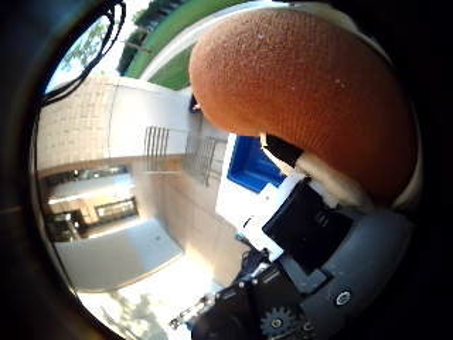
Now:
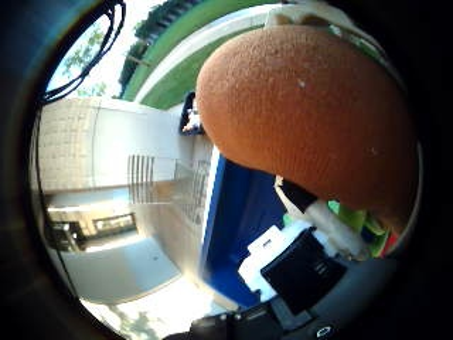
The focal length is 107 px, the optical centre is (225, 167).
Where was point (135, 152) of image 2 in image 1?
[149, 126]
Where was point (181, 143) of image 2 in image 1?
[190, 121]
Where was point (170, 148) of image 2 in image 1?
[180, 124]
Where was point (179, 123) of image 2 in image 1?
[188, 103]
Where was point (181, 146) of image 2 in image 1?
[190, 123]
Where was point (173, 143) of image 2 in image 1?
[183, 120]
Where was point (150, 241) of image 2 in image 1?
[152, 222]
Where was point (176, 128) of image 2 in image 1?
[186, 106]
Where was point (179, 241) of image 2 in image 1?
[182, 217]
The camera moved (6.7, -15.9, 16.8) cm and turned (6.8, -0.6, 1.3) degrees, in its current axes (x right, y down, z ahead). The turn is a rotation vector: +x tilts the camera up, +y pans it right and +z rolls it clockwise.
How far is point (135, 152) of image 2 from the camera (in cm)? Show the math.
In image 1: (149, 126)
Lens distortion: too large to triangulate
Depth ≈ 86.4 cm
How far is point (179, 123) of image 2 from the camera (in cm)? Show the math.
In image 1: (188, 103)
Lens distortion: too large to triangulate
Depth ≈ 121.2 cm
